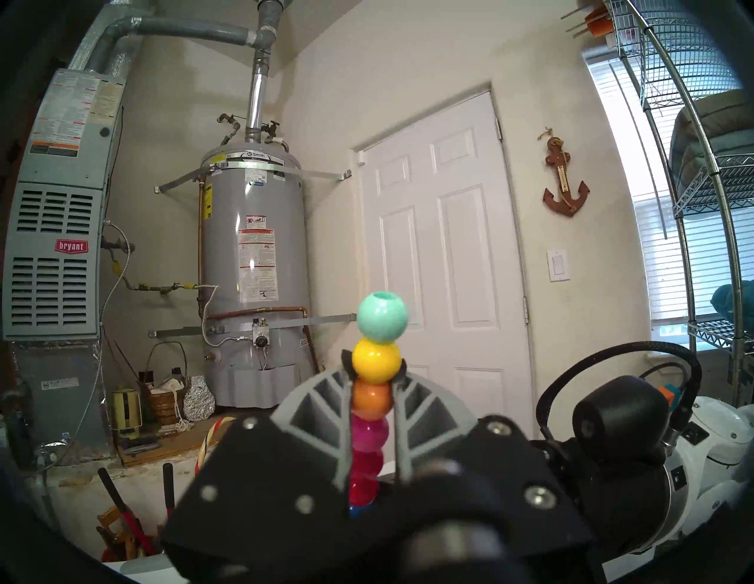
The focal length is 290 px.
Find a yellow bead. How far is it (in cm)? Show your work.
Location: (375, 361)
Edge pixels: (352, 358), (399, 366)
Size in pixels = sqrt((399 - 352)^2 + (366 - 358)^2) = 48 px
Real size: about 1.6 cm
Depth = focal length * real size / size in pixels = 290 * 1.6 / 48 = 9.7 cm
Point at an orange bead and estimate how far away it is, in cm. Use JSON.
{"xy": [373, 398], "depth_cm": 9.9}
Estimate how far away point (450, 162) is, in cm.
131.8
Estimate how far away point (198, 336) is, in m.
1.552
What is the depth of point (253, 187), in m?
1.483
